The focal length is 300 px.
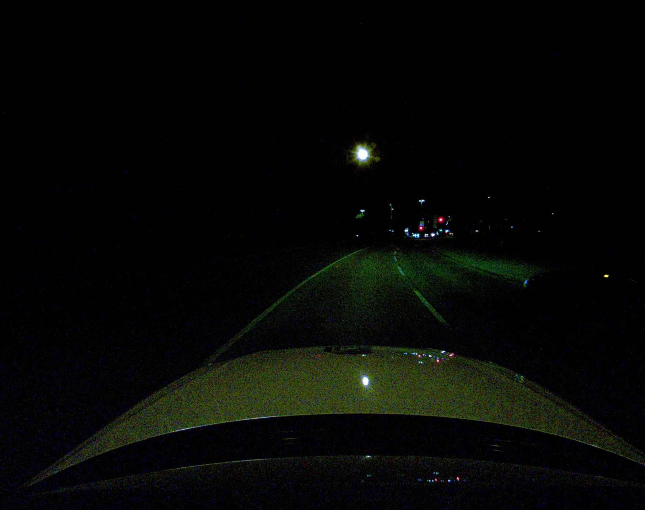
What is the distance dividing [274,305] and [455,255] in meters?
14.4

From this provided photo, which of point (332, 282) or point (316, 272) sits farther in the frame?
point (316, 272)

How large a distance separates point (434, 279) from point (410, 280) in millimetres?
875

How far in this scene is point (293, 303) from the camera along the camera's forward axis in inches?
270

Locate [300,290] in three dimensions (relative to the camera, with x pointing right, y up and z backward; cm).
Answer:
(-57, -93, -825)

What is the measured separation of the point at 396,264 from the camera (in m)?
14.8

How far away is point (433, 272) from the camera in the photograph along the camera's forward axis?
11415 millimetres

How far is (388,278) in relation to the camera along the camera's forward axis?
33.2 feet

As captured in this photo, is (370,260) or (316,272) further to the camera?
(370,260)

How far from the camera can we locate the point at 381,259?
17.8 meters

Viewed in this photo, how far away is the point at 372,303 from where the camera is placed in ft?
21.5

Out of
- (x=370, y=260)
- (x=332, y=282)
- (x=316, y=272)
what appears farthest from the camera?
(x=370, y=260)

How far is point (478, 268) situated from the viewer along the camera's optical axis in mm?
12256

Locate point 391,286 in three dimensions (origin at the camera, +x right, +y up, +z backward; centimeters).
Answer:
(203, -90, -870)

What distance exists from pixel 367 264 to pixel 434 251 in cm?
1112

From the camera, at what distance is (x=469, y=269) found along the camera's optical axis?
474 inches

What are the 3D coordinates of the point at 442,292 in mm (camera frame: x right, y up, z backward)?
(3115, -957, -7608)

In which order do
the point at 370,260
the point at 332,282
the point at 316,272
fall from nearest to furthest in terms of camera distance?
the point at 332,282
the point at 316,272
the point at 370,260

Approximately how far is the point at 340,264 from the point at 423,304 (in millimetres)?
9162

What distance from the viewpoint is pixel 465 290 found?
304 inches

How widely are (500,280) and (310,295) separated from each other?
6131mm

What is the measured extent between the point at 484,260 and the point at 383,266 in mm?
4995
